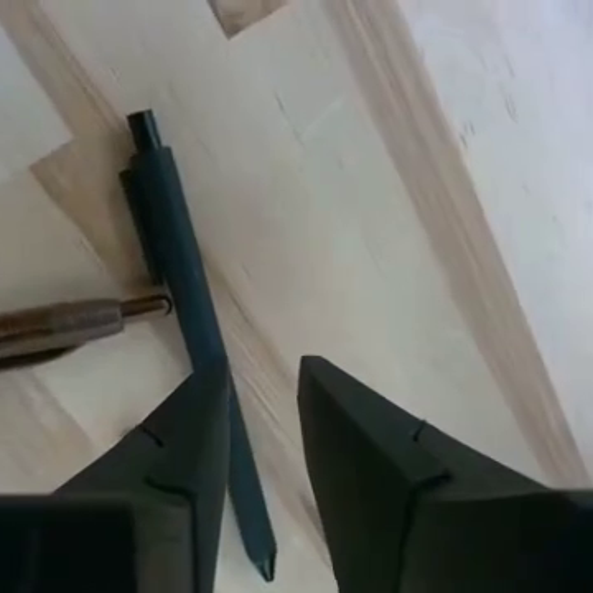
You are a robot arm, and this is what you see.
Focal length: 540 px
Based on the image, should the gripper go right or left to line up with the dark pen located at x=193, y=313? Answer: left
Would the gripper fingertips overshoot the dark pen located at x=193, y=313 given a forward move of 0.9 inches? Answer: no
